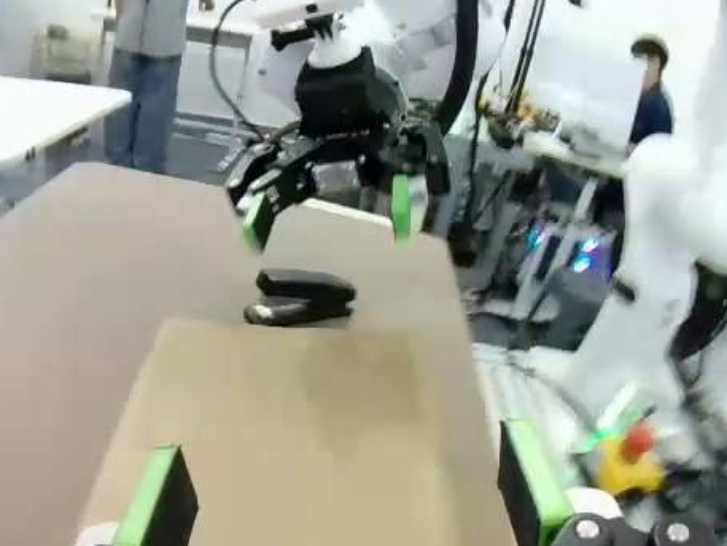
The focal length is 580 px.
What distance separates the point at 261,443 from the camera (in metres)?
0.317

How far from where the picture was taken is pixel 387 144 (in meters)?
0.393

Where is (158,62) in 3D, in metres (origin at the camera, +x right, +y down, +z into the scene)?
(-0.997, -1.038, 2.582)

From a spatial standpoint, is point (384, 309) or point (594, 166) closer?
point (384, 309)

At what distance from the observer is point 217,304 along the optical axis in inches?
23.03

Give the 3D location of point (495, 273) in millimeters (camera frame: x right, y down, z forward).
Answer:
(629, -1, 2697)

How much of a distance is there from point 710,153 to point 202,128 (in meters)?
3.537

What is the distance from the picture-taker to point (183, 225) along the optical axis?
0.719 meters

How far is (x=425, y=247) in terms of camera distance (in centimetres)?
86.0

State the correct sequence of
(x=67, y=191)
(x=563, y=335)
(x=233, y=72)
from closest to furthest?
(x=67, y=191) < (x=563, y=335) < (x=233, y=72)

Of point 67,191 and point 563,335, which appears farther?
point 563,335

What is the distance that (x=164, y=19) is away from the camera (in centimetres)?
249.5

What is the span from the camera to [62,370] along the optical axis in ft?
1.433

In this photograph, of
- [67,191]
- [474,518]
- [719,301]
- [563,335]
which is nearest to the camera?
[474,518]

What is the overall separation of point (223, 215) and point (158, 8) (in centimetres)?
220.7

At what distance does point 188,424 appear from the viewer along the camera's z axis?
1.046 feet

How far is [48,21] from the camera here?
3553 mm

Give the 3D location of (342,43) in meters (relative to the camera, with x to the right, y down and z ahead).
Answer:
(-0.014, -0.170, 0.405)

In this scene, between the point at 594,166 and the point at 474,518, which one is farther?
the point at 594,166

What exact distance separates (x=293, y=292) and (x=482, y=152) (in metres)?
1.898

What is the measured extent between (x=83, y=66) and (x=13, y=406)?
4.006 meters

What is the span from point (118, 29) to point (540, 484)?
2.970 metres

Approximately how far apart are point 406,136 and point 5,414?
1.208 ft
